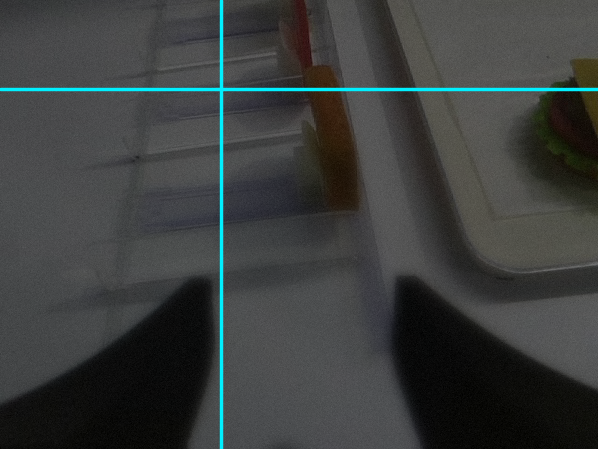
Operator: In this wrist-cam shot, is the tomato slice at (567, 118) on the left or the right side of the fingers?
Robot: It's right for the tomato slice at (567, 118).
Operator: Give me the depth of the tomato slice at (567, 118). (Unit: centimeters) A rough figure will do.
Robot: 32 centimetres or so.
